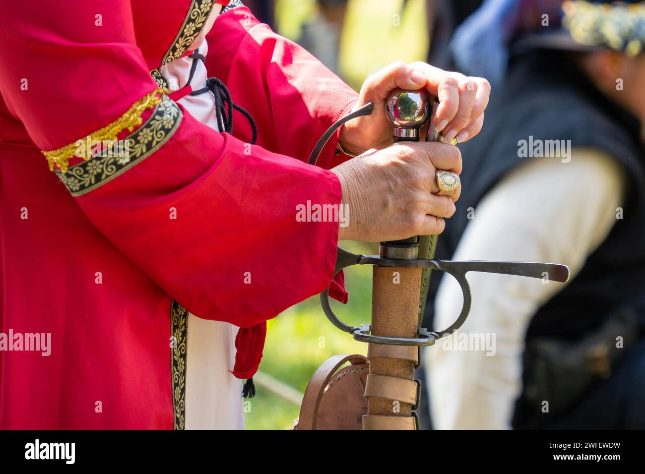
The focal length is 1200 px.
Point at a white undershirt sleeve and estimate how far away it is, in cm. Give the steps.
Pixel: (511, 302)
Opposite edges: (438, 428), (581, 149)
Apparent span = √((581 - 438)² + (428 - 149)²) = 314 px
True span ≈ 46.9 cm
Distance from the camera = focal length · true span / apparent span = 1200 · 46.9 / 314 = 179.2 cm
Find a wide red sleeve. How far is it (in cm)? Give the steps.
Pixel: (277, 87)
Opposite edges: (216, 21), (345, 159)
Apparent span = √((345 - 216)² + (159 - 21)²) = 189 px
True span ≈ 19.7 cm
Distance from the camera = focal length · true span / apparent span = 1200 · 19.7 / 189 = 125.1 cm
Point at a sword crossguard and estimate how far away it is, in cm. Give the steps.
Pixel: (446, 268)
Opposite edges: (322, 309), (566, 266)
Apparent span = √((566 - 322)² + (309 - 266)²) = 248 px
True span ≈ 22.0 cm
Distance from the camera = focal length · true span / apparent span = 1200 · 22.0 / 248 = 106.5 cm
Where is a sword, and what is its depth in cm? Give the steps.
Pixel: (406, 288)
Opposite edges: (399, 428), (419, 92)
Apparent span = √((419 - 399)² + (428 - 92)²) = 337 px
True span ≈ 30.4 cm
Distance from the camera = focal length · true span / apparent span = 1200 · 30.4 / 337 = 108.2 cm
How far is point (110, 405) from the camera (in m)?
1.045
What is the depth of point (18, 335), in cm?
104.0
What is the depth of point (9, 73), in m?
0.972
